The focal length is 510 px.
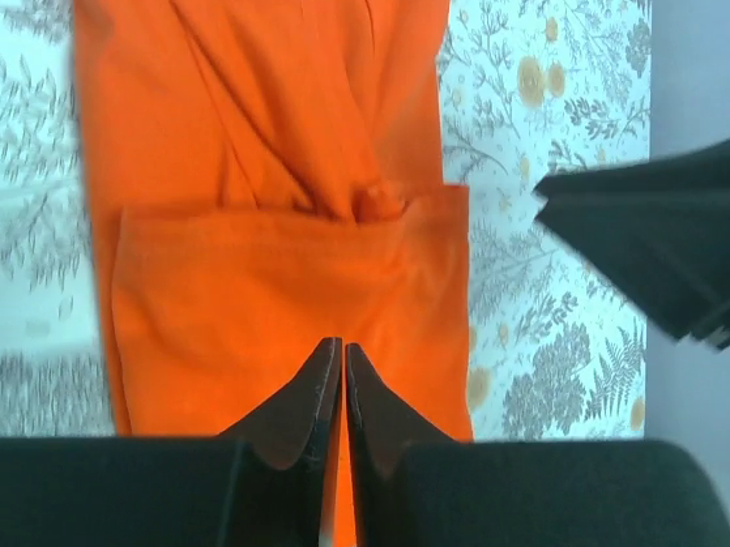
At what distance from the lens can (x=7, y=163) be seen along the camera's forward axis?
0.179 meters

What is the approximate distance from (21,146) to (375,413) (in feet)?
0.566

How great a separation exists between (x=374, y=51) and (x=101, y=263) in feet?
0.568

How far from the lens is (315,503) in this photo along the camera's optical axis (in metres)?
0.053

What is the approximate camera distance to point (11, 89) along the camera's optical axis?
179mm

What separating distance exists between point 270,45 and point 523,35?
9.73 inches

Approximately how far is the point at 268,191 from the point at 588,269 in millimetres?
364

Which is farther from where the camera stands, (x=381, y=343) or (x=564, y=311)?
(x=564, y=311)

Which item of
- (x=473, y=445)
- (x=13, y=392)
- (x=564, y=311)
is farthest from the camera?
(x=564, y=311)

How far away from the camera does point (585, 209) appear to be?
0.742 feet

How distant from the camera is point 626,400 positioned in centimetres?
57.7

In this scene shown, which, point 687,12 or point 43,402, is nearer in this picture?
point 43,402

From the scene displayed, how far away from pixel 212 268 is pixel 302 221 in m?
0.047

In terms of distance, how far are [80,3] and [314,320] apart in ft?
0.526

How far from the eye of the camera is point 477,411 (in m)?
0.383

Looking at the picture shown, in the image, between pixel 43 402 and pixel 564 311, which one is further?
pixel 564 311

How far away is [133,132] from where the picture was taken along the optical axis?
0.653ft

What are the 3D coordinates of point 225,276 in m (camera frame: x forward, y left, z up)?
(0.217, 0.060, -0.001)

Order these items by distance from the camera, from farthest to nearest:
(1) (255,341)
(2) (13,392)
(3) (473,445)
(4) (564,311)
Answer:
(4) (564,311) → (1) (255,341) → (2) (13,392) → (3) (473,445)

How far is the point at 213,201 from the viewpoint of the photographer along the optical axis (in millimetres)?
223

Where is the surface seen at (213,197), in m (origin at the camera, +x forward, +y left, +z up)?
(0.224, 0.067, 0.033)

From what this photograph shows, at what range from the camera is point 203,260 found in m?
0.210

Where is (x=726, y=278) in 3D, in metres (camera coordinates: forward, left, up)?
(0.217, -0.150, -0.002)
